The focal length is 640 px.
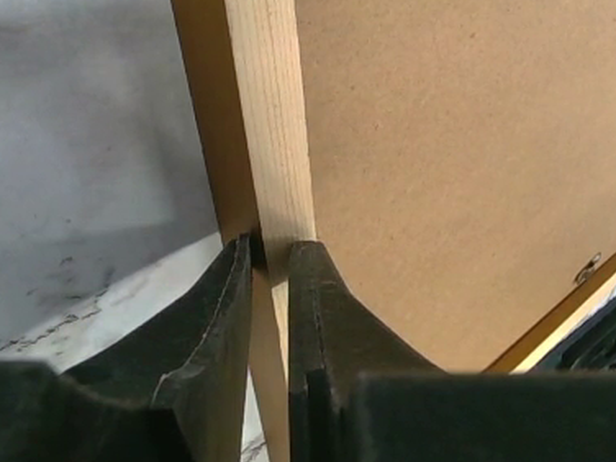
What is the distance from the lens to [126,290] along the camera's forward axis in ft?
0.493

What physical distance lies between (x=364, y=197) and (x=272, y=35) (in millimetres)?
69

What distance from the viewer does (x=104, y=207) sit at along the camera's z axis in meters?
0.135

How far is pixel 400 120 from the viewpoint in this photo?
0.559 feet

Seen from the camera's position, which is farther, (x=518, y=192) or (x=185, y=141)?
(x=518, y=192)

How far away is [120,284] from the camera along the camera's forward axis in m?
0.148

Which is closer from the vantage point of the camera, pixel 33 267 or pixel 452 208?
pixel 33 267

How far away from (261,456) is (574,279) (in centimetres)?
19.2

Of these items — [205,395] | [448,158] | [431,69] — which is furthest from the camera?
[448,158]

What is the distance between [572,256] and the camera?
0.314m

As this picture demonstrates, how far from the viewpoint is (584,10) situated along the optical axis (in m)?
0.205

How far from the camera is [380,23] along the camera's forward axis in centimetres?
14.7

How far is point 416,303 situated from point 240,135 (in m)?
0.123

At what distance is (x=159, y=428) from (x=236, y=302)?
0.062 metres

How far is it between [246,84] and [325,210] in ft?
0.186

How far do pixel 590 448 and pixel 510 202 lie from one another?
21.6cm

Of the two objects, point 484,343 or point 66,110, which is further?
point 484,343

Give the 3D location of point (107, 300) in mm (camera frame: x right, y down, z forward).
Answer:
(-46, 16, 148)

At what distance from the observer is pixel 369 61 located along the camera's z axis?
0.151 metres

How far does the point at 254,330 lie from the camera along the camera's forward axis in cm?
17.7

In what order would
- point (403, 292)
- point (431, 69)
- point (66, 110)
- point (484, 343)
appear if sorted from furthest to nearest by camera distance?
point (484, 343) → point (403, 292) → point (431, 69) → point (66, 110)

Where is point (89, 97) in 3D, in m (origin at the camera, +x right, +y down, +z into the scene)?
(-0.042, -0.025, 0.120)

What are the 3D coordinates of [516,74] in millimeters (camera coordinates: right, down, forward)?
(65, -49, 197)
